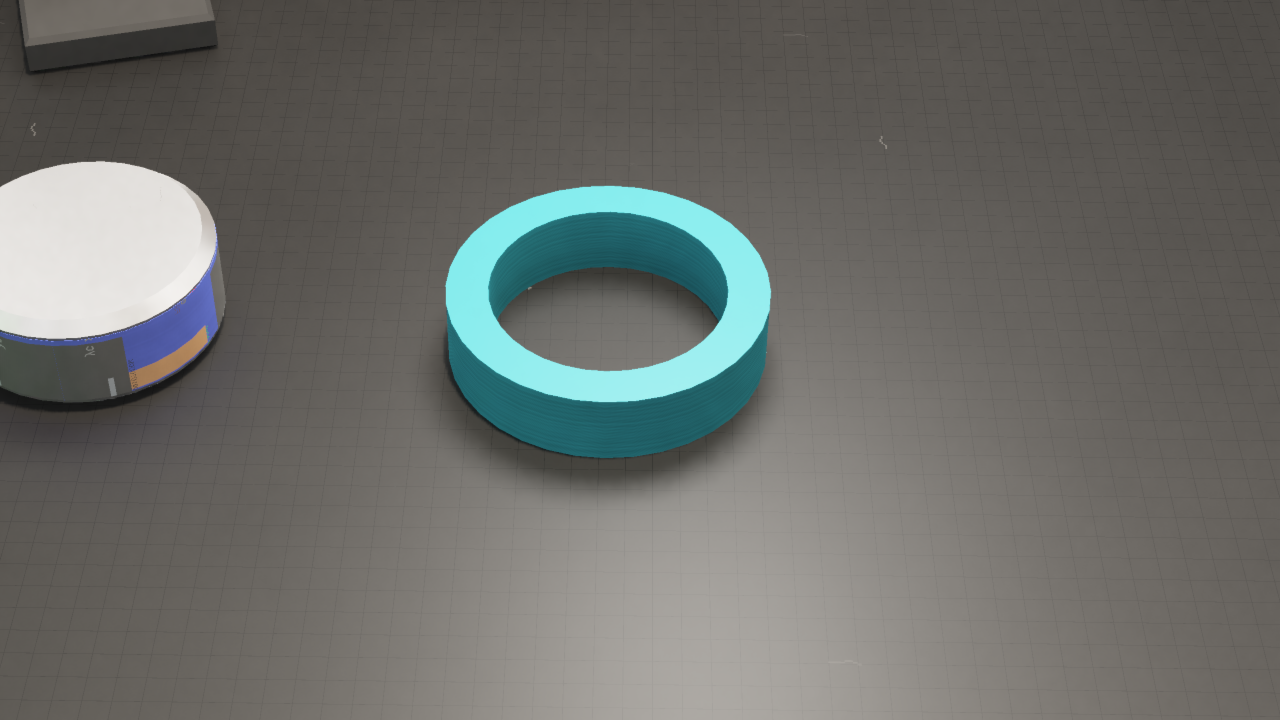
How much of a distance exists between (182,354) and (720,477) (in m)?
0.174

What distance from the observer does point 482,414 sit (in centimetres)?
70.9

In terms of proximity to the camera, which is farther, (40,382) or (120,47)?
(120,47)

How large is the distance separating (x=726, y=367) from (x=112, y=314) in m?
0.187

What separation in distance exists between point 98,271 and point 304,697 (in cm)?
16.1

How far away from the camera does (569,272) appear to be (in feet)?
2.493

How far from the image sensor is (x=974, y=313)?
74.8cm

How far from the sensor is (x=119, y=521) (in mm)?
675

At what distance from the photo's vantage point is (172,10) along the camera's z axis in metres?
0.840

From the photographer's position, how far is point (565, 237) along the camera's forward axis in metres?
0.749

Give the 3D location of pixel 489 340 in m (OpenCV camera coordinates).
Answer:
(-0.046, -0.006, 0.700)

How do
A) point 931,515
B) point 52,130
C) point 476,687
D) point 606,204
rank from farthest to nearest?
point 52,130 → point 606,204 → point 931,515 → point 476,687

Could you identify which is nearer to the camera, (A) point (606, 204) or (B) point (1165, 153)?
(A) point (606, 204)

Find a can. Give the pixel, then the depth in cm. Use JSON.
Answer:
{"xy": [103, 281], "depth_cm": 70.0}

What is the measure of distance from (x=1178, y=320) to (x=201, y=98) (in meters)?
0.355

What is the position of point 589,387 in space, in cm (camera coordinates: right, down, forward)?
(-1.5, 0.8, 68.5)

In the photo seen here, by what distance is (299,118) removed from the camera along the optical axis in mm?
819

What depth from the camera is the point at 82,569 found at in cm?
66.1
